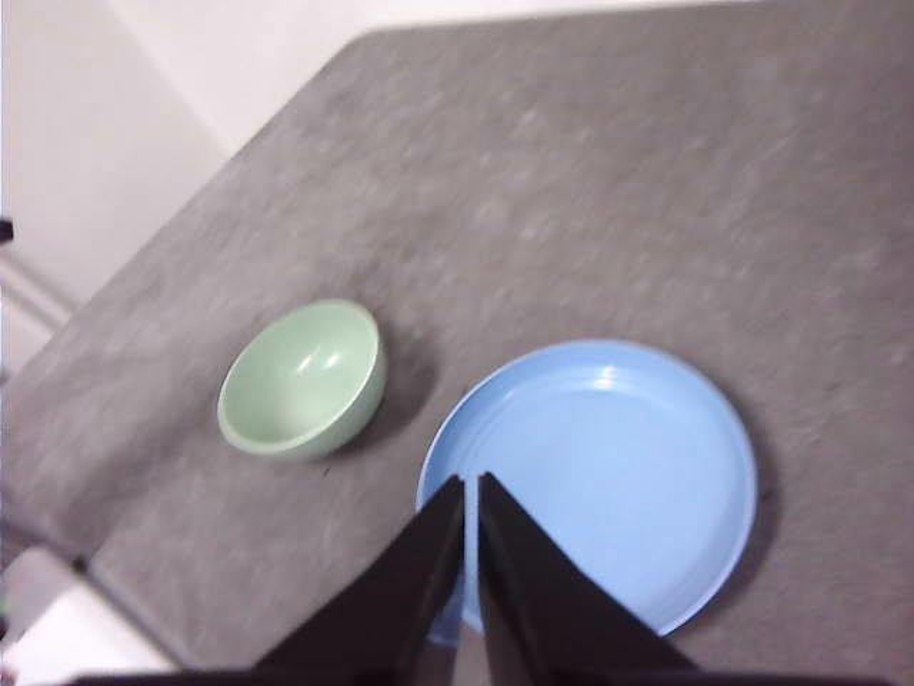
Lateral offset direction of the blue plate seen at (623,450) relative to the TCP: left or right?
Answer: right
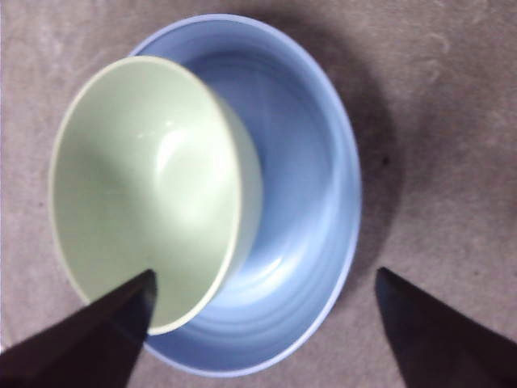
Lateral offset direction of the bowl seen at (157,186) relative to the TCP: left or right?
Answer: left
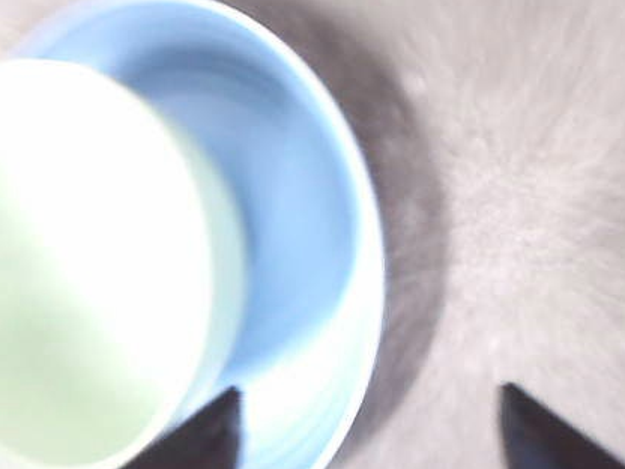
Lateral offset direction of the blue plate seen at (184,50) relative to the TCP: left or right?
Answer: left
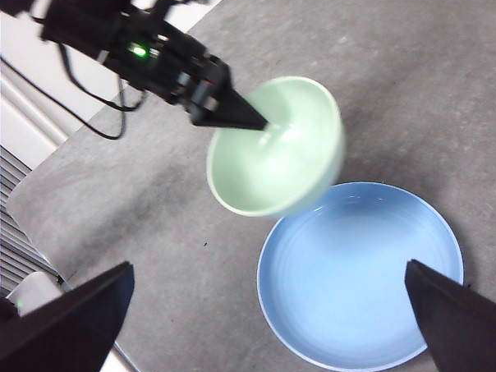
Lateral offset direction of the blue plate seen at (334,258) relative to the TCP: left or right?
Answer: right
